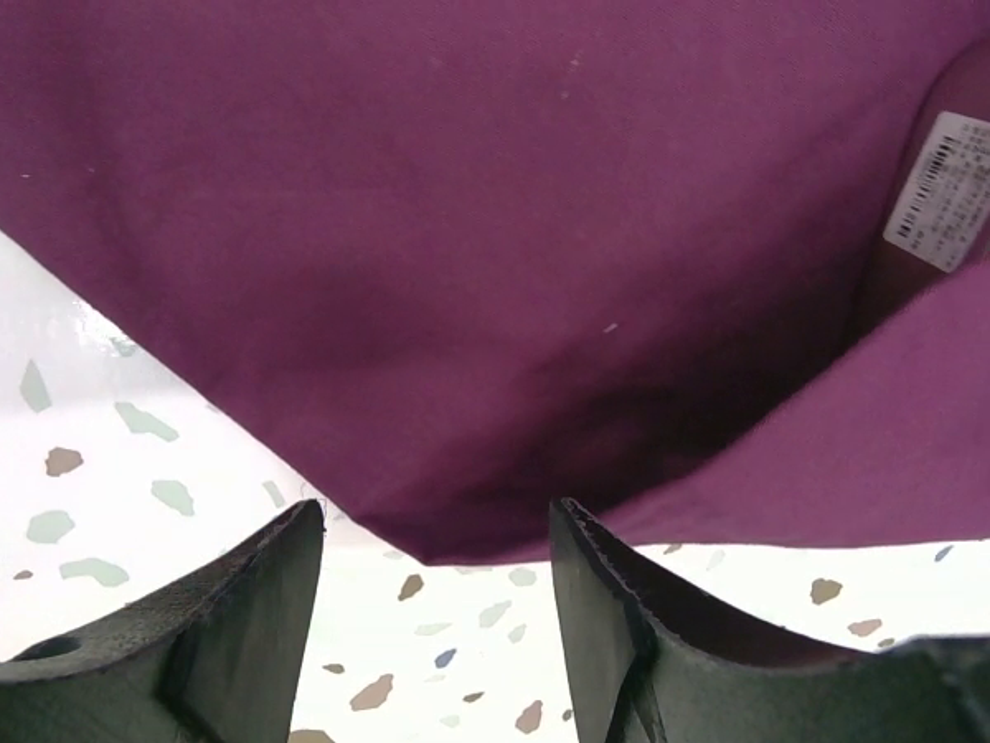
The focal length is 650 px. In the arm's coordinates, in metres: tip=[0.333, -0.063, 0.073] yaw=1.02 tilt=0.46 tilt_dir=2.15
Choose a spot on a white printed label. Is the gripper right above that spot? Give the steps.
White printed label: pixel (936, 197)
Where the gripper would land: (405, 406)
Offset right in the picture: about 0.159 m
Offset up in the picture: about 0.062 m
Picture right, in the arm's axes = (cos(yaw), sin(yaw)) = (cos(1.02), sin(1.02)) = (0.523, 0.852)
Picture up, in the arm's axes = (-sin(yaw), cos(yaw)) = (-0.852, 0.523)
Move = offset right * picture right + offset up * picture up = 0.159 * (0.523, 0.852) + 0.062 * (-0.852, 0.523) = (0.030, 0.168) m
Target = tip + move = (0.333, -0.063) + (0.030, 0.168) = (0.363, 0.105) m
Distance to move = sqrt(0.030^2 + 0.168^2) = 0.171 m
Lined up (within 0.02 m)? 0.171 >= 0.02, so no
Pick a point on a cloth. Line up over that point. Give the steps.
Cloth: pixel (429, 248)
Where the gripper would land: (405, 406)
Offset right in the picture: about 0.009 m
Offset up in the picture: about 0.049 m
Picture right, in the arm's axes = (cos(yaw), sin(yaw)) = (cos(1.02), sin(1.02)) = (0.523, 0.852)
Picture up, in the arm's axes = (-sin(yaw), cos(yaw)) = (-0.852, 0.523)
Move = offset right * picture right + offset up * picture up = 0.009 * (0.523, 0.852) + 0.049 * (-0.852, 0.523) = (-0.037, 0.033) m
Target = tip + move = (0.333, -0.063) + (-0.037, 0.033) = (0.296, -0.030) m
Distance to move = sqrt((-0.037)^2 + 0.033^2) = 0.050 m
Lined up to begin with (within 0.02 m)? 0.050 >= 0.02, so no
